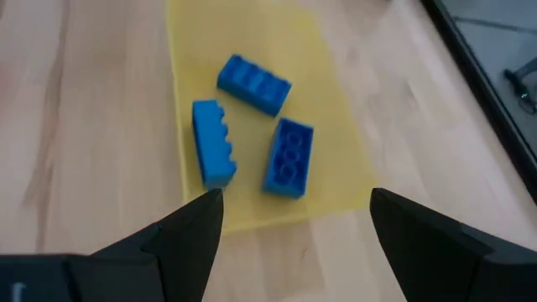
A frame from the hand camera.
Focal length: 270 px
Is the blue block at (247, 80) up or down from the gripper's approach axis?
Up.

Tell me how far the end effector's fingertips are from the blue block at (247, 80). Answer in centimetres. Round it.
16 cm.

